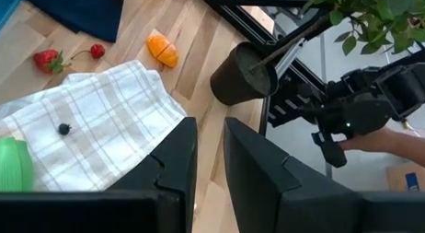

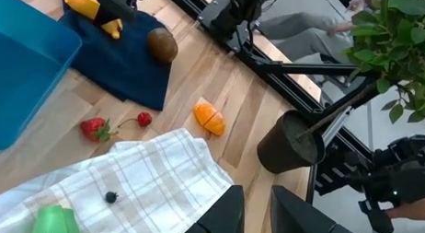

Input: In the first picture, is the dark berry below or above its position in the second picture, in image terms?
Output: Above
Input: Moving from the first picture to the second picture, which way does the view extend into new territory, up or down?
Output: Up
